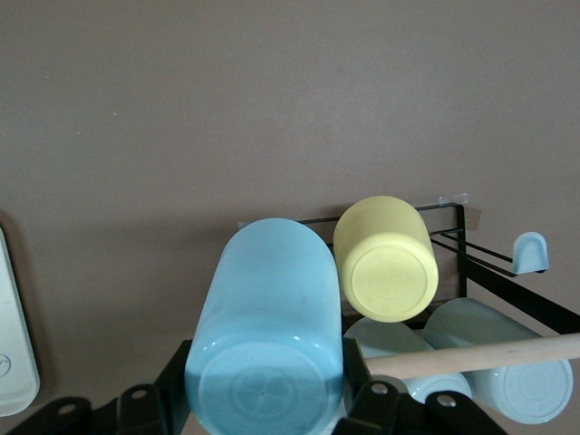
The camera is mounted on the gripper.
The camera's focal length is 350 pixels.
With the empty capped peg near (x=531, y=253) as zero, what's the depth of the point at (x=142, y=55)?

4.5 inches

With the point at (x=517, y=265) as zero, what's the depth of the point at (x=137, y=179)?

5.2 inches

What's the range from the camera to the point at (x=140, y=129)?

13.2 inches

